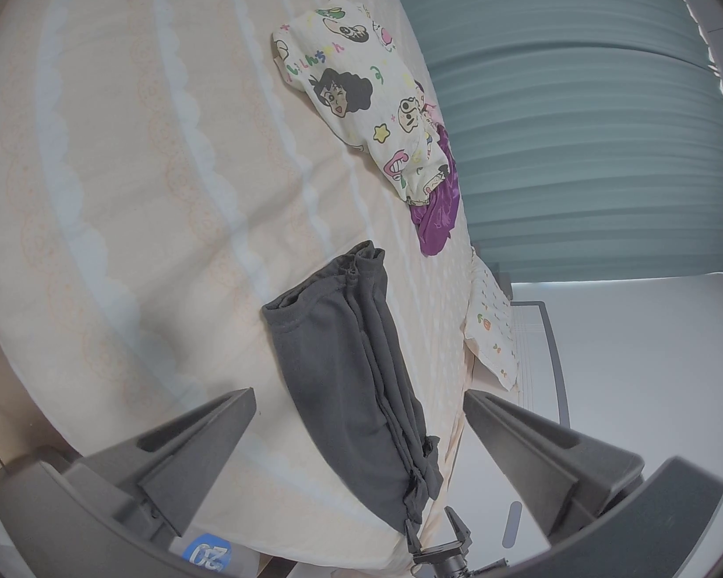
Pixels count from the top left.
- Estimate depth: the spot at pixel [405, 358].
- Approximately 33.8 centimeters.
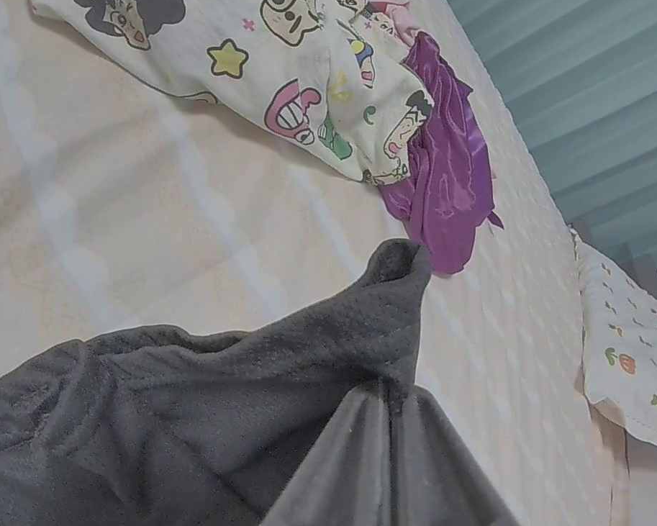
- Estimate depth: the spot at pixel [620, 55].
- Approximately 98.2 centimeters.
